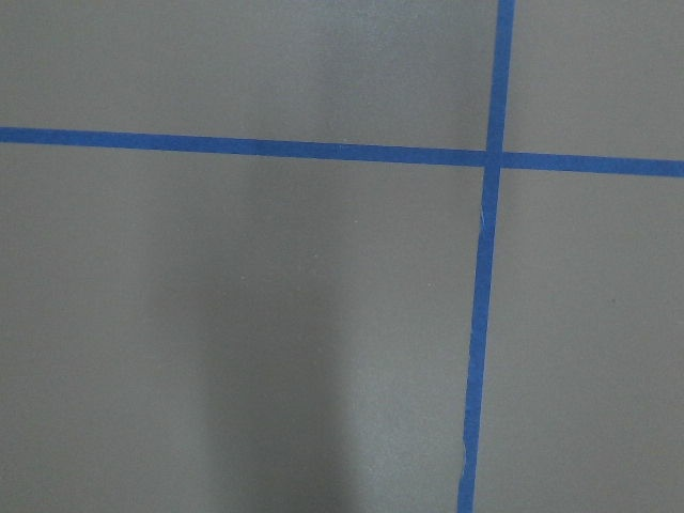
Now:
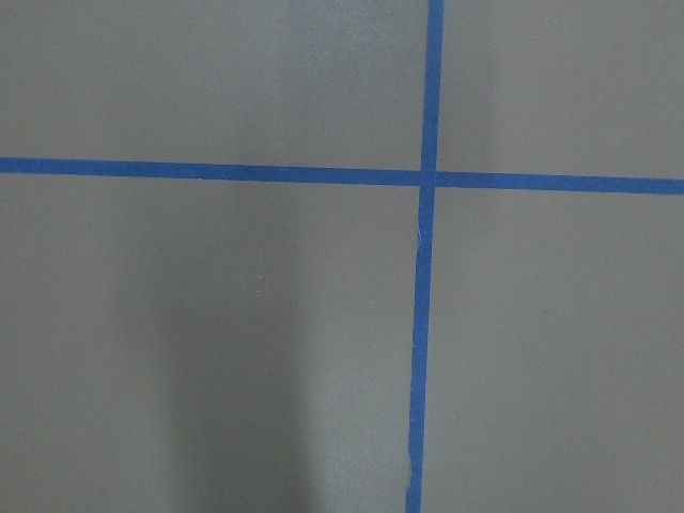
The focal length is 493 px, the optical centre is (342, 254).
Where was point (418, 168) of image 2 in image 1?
[483, 148]
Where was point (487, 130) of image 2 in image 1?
[558, 110]
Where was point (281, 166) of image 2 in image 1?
[341, 143]
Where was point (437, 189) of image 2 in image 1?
[503, 171]
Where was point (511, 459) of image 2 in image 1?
[569, 451]
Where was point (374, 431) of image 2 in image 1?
[428, 417]
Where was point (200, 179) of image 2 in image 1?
[258, 155]
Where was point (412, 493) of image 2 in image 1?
[464, 482]
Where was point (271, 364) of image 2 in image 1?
[325, 346]
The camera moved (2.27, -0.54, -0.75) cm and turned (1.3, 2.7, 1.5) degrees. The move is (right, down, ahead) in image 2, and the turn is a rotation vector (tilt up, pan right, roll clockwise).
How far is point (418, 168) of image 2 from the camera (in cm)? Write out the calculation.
Same point in image 1: (483, 148)
Lens distortion: small
Without the rotation = (483, 148) rotated by (-1.3, -2.7, -1.5) degrees = (455, 158)
Disparity in x = 455 − 418 = 37 px
Pixels from centre = 455 − 342 = 113 px
Depth = (focal length × move right − pixels from centre × move ahead) ÷ disparity = (493 × 2.27 − 113 × (-0.75)) ÷ 37 = (1119.11 − (-84.75)) ÷ 37 = 1203.86 ÷ 37 = 32.5 cm
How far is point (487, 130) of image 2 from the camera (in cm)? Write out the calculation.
Same point in image 1: (558, 110)
Lens distortion: small
Without the rotation = (558, 110) rotated by (-1.3, -2.7, -1.5) degrees = (526, 120)
Disparity in x = 526 − 487 = 39 px
Pixels from centre = 526 − 342 = 184 px
Depth = (focal length × move right − pixels from centre × move ahead) ÷ disparity = (493 × 2.27 − 184 × (-0.75)) ÷ 39 = (1119.11 − (-138)) ÷ 39 = 1257.11 ÷ 39 = 32.2 cm
